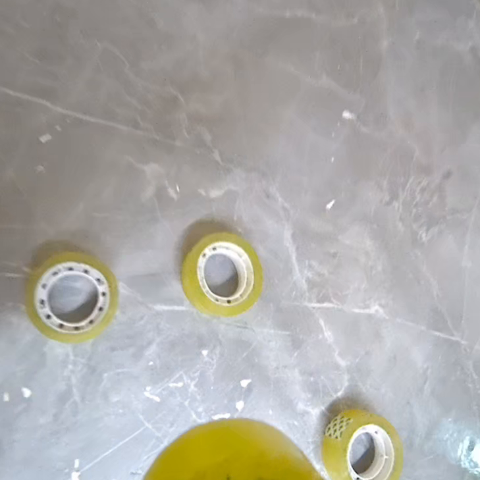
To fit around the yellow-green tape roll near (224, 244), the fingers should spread 0.05 metres.
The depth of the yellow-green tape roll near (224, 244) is 0.27 metres.
